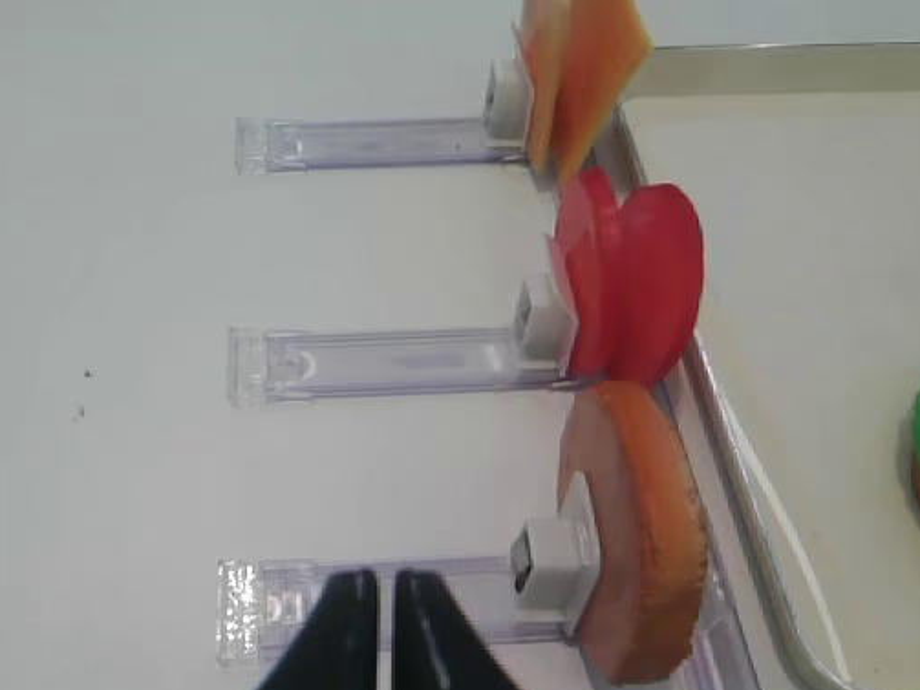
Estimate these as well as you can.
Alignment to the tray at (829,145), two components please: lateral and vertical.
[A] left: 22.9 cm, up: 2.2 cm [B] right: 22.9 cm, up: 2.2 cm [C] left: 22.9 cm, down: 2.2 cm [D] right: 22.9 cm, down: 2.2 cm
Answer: B
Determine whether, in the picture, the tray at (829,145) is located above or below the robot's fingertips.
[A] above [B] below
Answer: A
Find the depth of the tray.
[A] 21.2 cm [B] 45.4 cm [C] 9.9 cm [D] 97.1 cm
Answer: B
